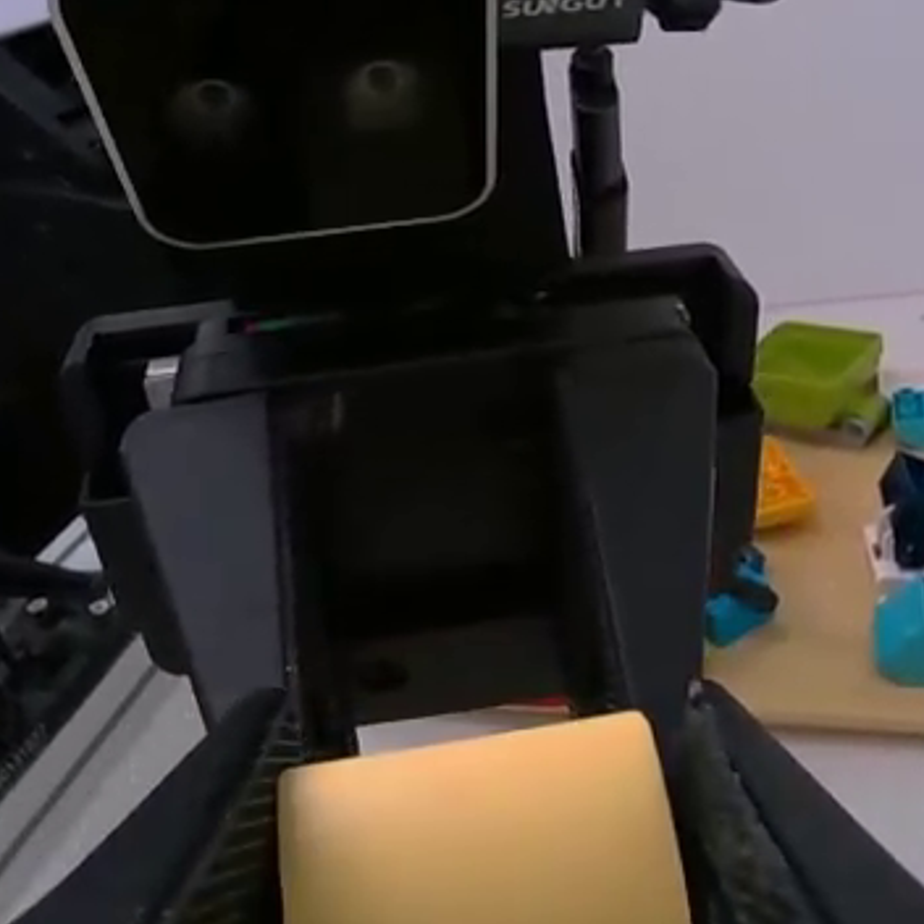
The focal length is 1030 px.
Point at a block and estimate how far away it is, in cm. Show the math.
Location: (489, 854)
Opposite edges: (282, 879), (675, 844)
Size in the image = √((675 − 282)² + (879 − 844)²) = 395 px
True size ≈ 3.1 cm
Depth = focal length × true size ÷ size in the image = 1030 × 3.1 ÷ 395 = 8.1 cm
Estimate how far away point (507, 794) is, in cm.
8.4
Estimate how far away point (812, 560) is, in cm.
48.8
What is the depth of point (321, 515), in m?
0.141
